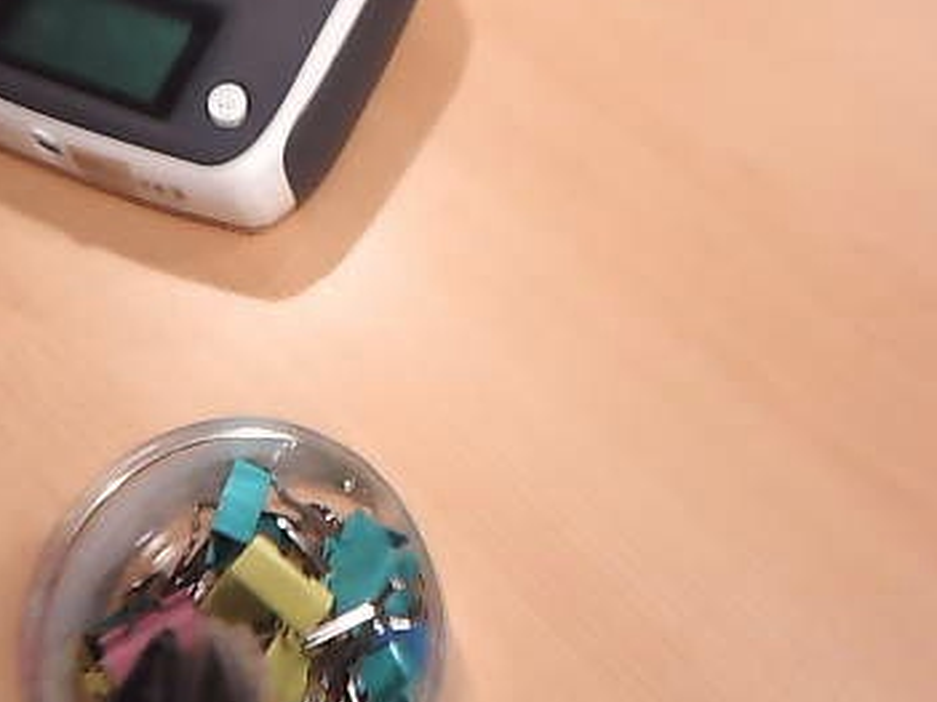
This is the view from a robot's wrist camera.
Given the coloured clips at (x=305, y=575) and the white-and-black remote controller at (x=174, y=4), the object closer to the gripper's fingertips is the coloured clips.
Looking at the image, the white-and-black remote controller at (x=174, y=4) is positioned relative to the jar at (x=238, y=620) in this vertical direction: up.
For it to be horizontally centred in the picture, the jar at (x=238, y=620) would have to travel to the right.
